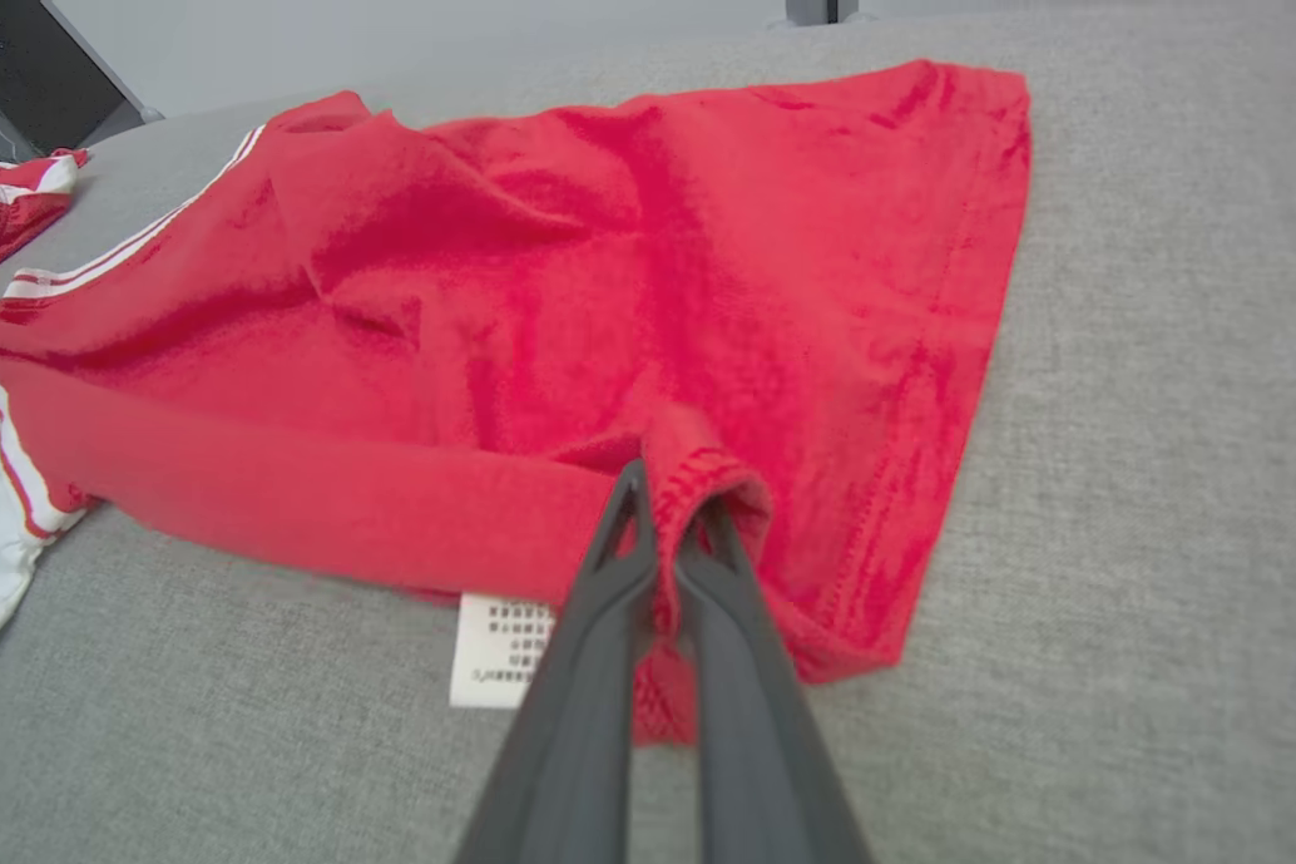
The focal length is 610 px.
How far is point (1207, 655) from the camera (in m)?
0.114
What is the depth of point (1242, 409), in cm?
13.6
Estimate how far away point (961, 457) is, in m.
0.144
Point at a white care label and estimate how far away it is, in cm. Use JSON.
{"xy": [504, 647], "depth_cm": 14.7}
